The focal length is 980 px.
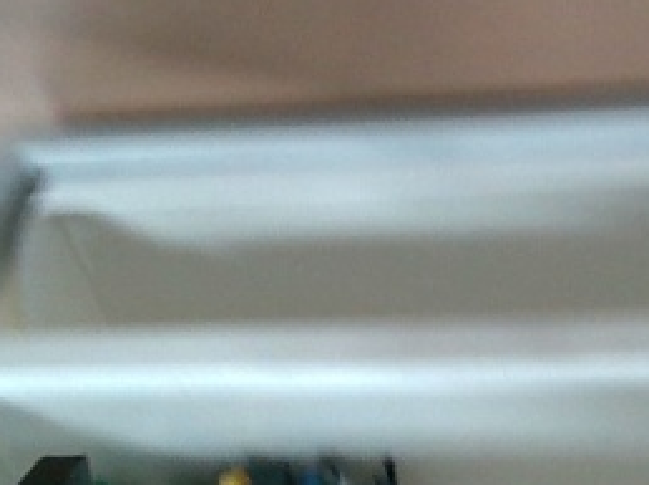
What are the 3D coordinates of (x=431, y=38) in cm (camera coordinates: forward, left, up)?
(25.1, -2.8, 5.4)

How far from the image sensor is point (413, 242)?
0.272m

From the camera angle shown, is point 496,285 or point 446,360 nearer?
point 446,360

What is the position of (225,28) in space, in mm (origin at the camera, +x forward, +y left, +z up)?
(260, 26, 57)

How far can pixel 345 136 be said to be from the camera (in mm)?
265

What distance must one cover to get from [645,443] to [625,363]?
32 millimetres

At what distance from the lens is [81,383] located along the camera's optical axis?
21.9 cm

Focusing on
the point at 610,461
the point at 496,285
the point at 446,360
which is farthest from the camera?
the point at 496,285

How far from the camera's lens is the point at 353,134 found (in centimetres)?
26.5

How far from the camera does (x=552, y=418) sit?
211 millimetres

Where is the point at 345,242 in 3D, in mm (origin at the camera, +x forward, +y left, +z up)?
(276, -7, 0)

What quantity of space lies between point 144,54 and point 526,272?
122mm

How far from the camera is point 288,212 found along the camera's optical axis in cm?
27.1

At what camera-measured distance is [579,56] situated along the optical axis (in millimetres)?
247

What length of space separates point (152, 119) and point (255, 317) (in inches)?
2.61

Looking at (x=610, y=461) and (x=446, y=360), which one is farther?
(x=610, y=461)

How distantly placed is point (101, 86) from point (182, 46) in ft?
0.097

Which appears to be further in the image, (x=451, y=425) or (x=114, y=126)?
(x=114, y=126)

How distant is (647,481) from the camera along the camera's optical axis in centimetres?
22.5

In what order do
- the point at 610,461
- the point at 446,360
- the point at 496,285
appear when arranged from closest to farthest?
the point at 446,360
the point at 610,461
the point at 496,285

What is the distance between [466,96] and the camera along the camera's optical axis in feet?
0.859

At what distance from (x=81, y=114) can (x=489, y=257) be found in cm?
12.4

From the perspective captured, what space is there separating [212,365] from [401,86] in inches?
3.76
